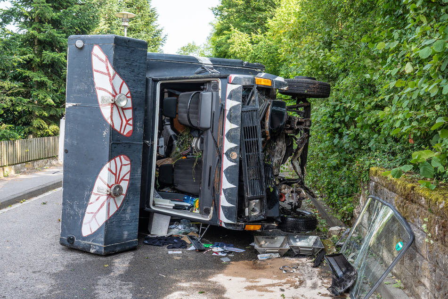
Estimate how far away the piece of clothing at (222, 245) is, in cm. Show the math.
Endpoints: (212, 245), (233, 245)
Physical size ≈ 34.5 cm
Size in the image = 233 - 212 = 21 px
Focal length ≈ 390 px
Distance from the camera = focal length · physical size / size in the image = 390 · 34.5 / 21 = 640.7 cm
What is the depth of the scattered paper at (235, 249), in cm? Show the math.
Endpoints: (223, 247), (244, 251)
Physical size ≈ 33.4 cm
Size in the image = √((244 - 223)² + (251 - 247)²) = 21 px
Distance from the camera = focal length · physical size / size in the image = 390 · 33.4 / 21 = 620.3 cm
